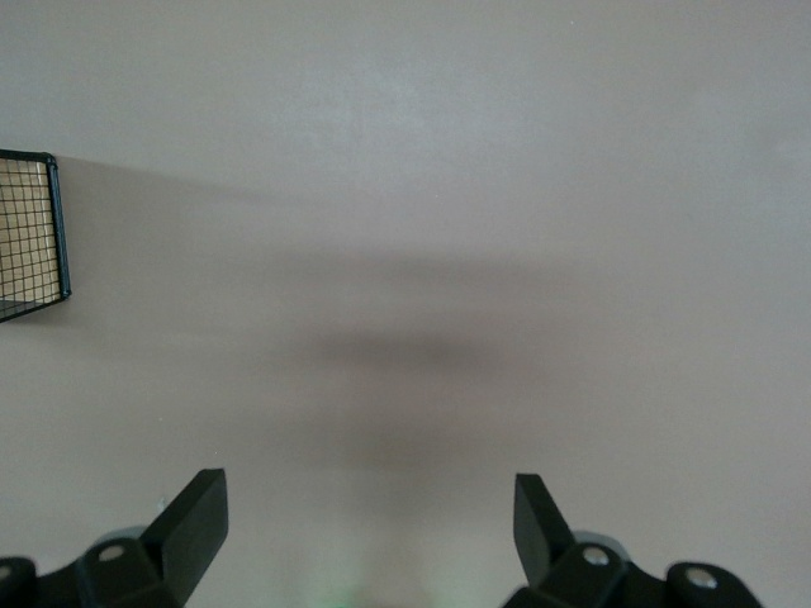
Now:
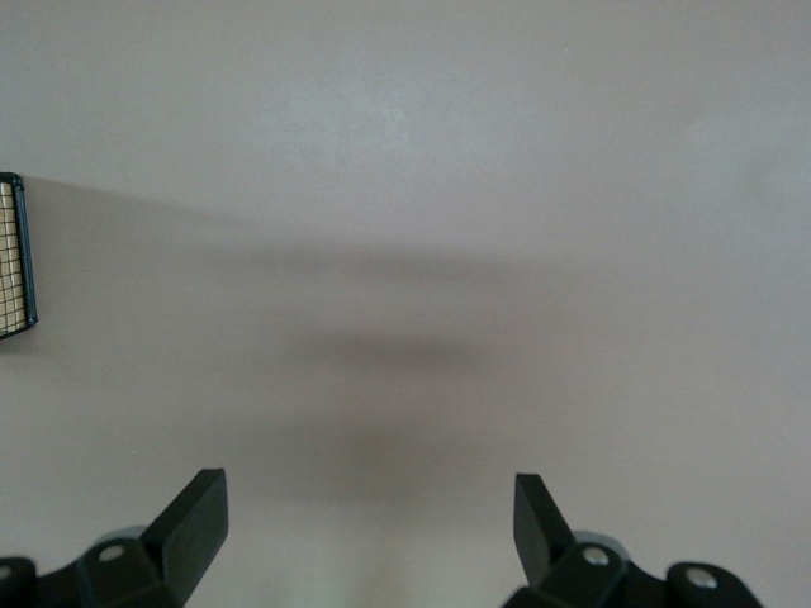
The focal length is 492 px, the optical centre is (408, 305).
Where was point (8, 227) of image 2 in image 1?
[43, 203]
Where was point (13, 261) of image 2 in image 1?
[48, 236]
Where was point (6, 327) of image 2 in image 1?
[43, 298]
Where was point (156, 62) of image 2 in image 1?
[178, 44]
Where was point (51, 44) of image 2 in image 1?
[81, 30]
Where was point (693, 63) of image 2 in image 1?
[699, 33]
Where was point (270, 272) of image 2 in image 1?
[287, 245]
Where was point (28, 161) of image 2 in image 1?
[60, 141]
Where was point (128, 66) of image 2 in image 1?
[152, 48]
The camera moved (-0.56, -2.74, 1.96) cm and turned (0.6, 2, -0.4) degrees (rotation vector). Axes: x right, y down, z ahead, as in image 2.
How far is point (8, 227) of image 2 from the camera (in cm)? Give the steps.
Match in image 1: (43, 203)
Lens distortion: small
With the camera's turn undone = (43, 203) rotated by (-0.6, -2, 0.4) degrees = (17, 203)
Disparity in y = 203 - 227 = -24 px
Pixels from centre = 203 - 305 = -102 px
Depth = (focal length × move down - pixels from centre × move ahead) / disparity = (492 × (-2.74) - (-102) × 1.96) / (-24) = (-1348.08 - (-199.92)) / (-24) = -1148.16 / (-24) = 47.8 cm
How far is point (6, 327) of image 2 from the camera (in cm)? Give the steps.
Match in image 1: (43, 298)
Lens distortion: small
With the camera's turn undone = (43, 298) rotated by (-0.6, -2, 0.4) degrees = (16, 300)
Disparity in y = 300 - 327 = -27 px
Pixels from centre = 300 - 305 = -5 px
Depth = (focal length × move down - pixels from centre × move ahead) / disparity = (492 × (-2.74) - (-5) × 1.96) / (-27) = (-1348.08 - (-9.8)) / (-27) = -1338.28 / (-27) = 49.6 cm
